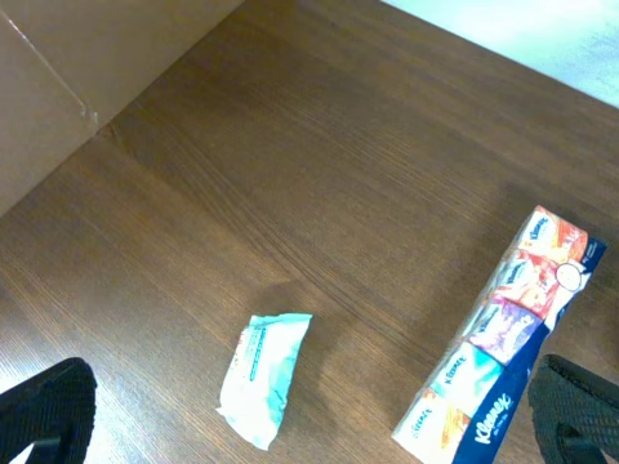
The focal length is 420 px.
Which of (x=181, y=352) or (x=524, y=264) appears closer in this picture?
(x=524, y=264)

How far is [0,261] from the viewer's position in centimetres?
52.6

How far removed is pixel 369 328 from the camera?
17.27 inches

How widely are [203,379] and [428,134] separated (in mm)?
392

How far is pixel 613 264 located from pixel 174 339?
0.481m

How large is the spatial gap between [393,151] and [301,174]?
0.120 meters

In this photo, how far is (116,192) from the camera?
1.795 feet

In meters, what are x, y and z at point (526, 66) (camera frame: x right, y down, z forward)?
(0.297, -0.227, 0.556)

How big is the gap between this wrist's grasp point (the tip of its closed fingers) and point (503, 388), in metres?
0.311

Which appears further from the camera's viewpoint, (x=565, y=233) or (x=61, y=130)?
(x=61, y=130)

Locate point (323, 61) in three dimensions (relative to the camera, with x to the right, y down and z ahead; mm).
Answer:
(20, -245, 600)

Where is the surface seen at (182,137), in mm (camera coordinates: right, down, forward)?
(-170, -128, 572)

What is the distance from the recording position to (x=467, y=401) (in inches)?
13.64

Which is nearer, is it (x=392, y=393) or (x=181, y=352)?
(x=392, y=393)

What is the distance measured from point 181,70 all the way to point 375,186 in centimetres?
34.5

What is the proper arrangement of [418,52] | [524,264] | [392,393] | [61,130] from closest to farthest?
[524,264] → [392,393] → [61,130] → [418,52]

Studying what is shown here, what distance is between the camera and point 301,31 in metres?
0.629

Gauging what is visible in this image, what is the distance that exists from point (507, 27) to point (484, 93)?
0.089 metres

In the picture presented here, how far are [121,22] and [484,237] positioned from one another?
0.515 m

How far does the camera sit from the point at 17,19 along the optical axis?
444 millimetres

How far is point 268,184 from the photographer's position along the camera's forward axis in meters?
0.525

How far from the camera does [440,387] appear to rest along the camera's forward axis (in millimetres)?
358

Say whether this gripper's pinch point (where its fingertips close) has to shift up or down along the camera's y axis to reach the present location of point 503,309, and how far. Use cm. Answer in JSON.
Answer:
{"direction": "down", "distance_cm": 3.7}

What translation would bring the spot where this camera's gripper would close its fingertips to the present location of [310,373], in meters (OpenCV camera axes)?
(-0.002, 0.110, 0.333)

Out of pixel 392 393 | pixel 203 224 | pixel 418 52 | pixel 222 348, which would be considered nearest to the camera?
pixel 392 393

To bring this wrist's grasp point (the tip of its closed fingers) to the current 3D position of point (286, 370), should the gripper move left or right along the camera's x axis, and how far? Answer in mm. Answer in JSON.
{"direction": "left", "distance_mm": 25}

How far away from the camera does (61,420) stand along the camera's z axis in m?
0.073
